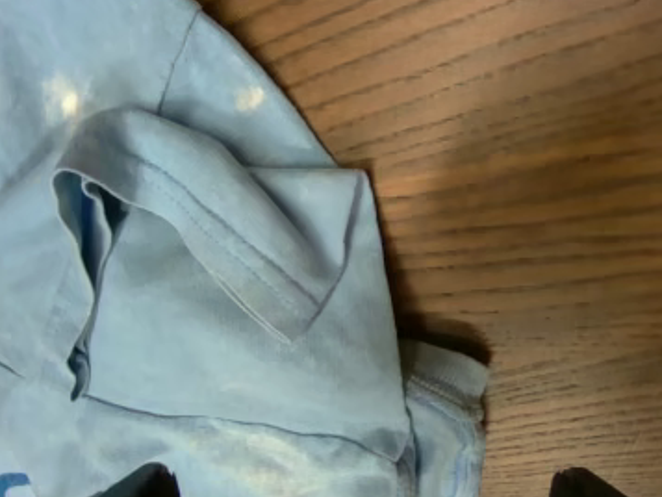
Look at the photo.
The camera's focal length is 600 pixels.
How far does the surface at (6, 288) lie from the point of view of this shot? Answer in centimetres.

22.4 centimeters

what is distance of the surface at (442, 106) to the camera
Answer in centimetres.

19.0 centimeters

Determine whether the surface at (251, 217) is positioned at a distance of less than 31 centimeters from the camera. (Y/N)

Y

Based on this photo, what's the distance between the surface at (520, 169) and the surface at (6, 288)? Answer in centimetres.

18.6 centimeters

So how far is the surface at (251, 217) from the surface at (355, 208)? Answer in centimetres.

3.4 centimeters

Camera distance of the surface at (243, 219)? Answer in centimetres.

19.1 centimeters

